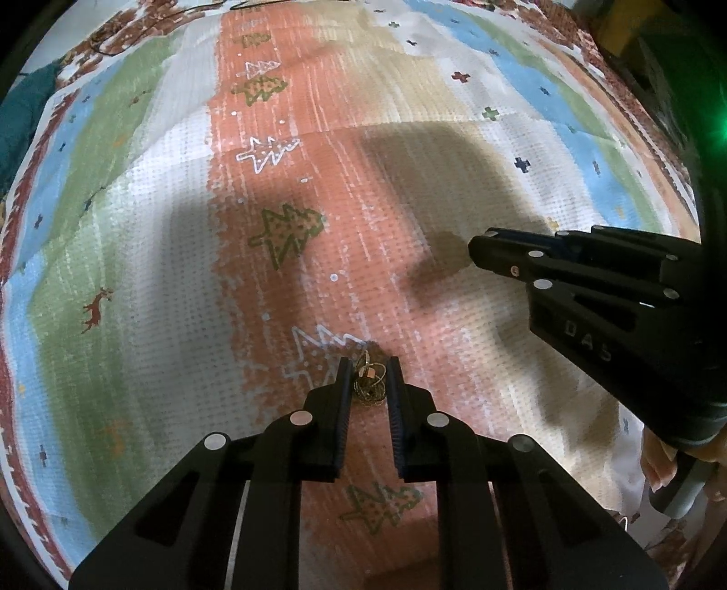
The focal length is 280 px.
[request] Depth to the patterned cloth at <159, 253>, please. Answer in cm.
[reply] 12.7 cm
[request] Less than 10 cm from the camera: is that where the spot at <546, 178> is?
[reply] no
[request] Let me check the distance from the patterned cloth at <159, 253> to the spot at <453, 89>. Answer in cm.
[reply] 26.9 cm
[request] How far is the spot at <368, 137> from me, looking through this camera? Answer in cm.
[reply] 16.5 cm
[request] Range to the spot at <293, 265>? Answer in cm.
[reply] 13.7 cm
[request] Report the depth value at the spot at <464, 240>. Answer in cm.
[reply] 15.6 cm
